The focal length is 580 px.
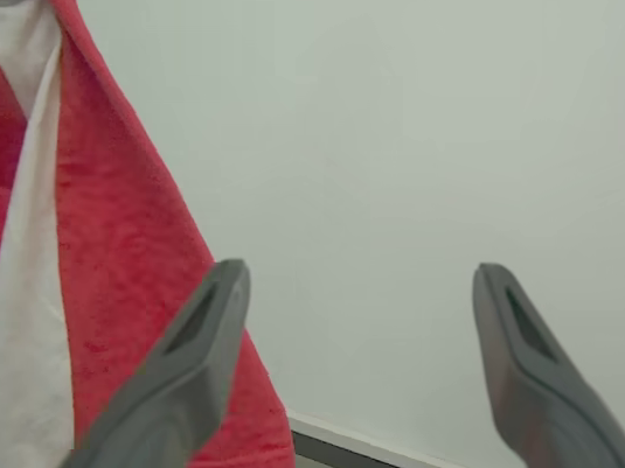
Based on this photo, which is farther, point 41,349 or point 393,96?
point 393,96

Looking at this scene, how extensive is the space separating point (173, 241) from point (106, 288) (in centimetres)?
3.1

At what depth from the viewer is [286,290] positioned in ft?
2.70

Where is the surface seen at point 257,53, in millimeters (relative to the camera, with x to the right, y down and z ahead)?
(-72, -236, 752)

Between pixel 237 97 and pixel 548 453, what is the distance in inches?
29.65

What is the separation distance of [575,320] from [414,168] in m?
0.27

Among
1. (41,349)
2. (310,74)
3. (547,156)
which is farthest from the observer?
(310,74)

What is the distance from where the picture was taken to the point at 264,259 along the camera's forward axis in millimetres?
823

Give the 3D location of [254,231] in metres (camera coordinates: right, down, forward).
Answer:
(-0.084, -0.004, 0.822)

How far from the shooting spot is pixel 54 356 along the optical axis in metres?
0.22

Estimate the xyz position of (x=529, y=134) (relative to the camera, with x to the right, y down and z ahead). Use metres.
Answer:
(0.245, -0.114, 0.628)

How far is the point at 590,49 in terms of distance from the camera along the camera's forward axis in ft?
1.90

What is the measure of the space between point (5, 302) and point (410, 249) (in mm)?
560

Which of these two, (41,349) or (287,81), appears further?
(287,81)

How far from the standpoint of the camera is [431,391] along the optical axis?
76.2 cm

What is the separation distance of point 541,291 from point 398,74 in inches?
12.33

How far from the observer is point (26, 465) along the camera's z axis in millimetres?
224

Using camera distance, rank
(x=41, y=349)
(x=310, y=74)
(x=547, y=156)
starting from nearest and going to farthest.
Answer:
1. (x=41, y=349)
2. (x=547, y=156)
3. (x=310, y=74)

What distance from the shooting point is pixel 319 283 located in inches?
31.34

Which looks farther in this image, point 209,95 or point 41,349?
point 209,95

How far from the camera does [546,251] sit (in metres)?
0.65

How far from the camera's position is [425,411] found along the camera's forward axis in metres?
0.77

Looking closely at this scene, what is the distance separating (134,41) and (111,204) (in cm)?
68.7
